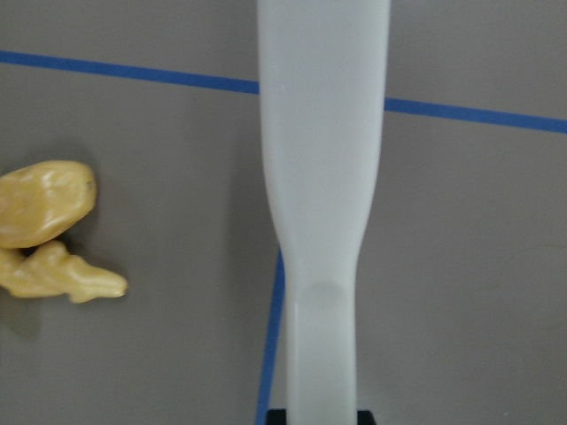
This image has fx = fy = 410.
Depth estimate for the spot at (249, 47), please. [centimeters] Looks like 33.0cm.
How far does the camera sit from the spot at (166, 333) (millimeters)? Approximately 355mm.
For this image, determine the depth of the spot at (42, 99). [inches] Depth: 13.7in.
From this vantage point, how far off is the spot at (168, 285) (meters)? 0.352m from the camera.
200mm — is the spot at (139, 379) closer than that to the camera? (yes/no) no
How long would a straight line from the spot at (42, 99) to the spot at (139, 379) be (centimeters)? ~25.6cm
